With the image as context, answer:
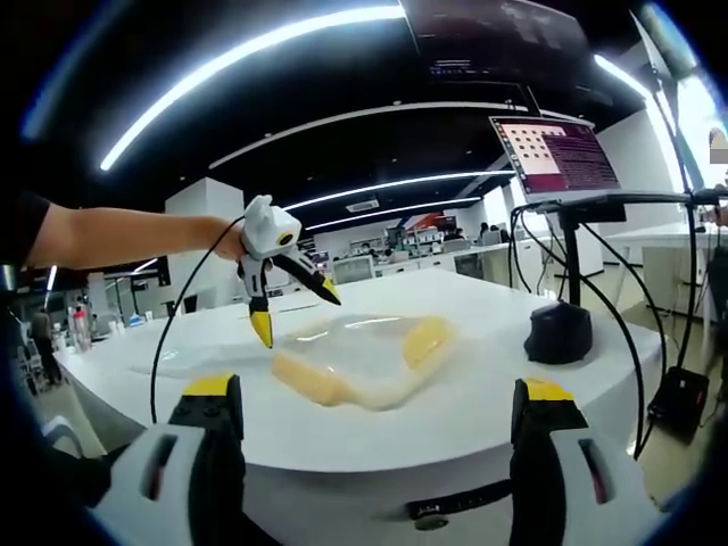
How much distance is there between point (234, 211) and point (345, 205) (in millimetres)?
2559

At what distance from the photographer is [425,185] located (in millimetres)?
5244

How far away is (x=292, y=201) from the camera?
480.0 centimetres

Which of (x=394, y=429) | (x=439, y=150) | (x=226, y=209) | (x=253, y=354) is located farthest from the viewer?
(x=439, y=150)

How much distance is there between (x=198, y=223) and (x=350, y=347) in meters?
0.292

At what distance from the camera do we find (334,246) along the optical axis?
5253mm

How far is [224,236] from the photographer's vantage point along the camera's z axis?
0.305m

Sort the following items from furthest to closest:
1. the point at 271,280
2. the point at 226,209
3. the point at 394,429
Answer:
the point at 226,209 → the point at 271,280 → the point at 394,429

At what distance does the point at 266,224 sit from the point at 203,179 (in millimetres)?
3695

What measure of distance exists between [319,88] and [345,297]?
239.8 centimetres

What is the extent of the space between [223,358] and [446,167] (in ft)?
17.130

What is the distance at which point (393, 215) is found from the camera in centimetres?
517.3

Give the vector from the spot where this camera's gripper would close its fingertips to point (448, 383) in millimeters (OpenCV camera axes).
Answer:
(42, 23, 33)

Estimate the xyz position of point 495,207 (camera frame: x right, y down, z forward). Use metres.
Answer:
(2.865, -1.696, 5.139)

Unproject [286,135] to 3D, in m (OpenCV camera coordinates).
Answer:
(-1.179, -1.852, 2.585)

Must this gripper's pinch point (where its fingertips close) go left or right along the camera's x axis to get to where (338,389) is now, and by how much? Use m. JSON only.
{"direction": "left", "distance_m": 0.040}

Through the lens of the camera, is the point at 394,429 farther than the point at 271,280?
No

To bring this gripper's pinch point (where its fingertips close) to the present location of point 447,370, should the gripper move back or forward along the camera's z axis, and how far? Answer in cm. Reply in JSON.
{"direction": "forward", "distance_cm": 5.3}

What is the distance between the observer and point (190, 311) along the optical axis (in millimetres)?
2496

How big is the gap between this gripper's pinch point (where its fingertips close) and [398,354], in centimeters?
11.2

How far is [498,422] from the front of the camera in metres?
0.103

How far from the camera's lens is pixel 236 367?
256 mm

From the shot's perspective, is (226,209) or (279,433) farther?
(226,209)

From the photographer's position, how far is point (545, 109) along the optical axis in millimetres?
2232

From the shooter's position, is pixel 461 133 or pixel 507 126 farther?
pixel 461 133

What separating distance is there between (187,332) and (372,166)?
4222mm

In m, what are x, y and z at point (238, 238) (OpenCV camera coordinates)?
(-0.207, -0.059, 0.315)
